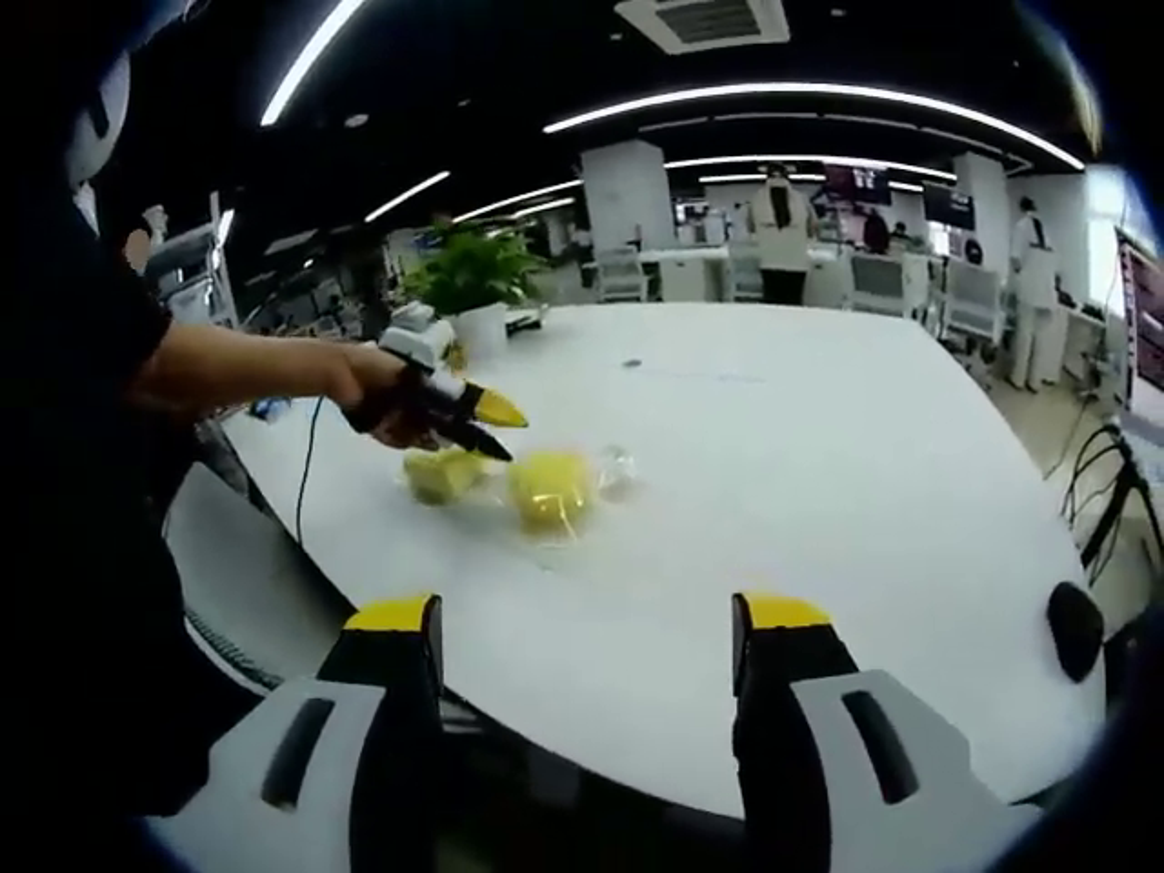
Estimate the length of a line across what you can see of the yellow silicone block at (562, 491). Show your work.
Physical span ≈ 7.9 cm
Opposite edges: (510, 491), (592, 491)
Span in the image = 592 − 510 = 82 px
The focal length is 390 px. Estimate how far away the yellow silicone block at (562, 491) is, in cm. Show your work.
Distance = focal length × physical span / span in the image = 390 × 7.9 / 82 = 37.6 cm
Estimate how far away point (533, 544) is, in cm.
34.0
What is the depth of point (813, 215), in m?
2.05
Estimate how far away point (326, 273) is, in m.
4.27
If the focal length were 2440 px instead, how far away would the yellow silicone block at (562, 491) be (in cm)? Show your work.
Distance = focal length × physical span / span in the image = 2440 × 7.9 / 82 = 235.1 cm
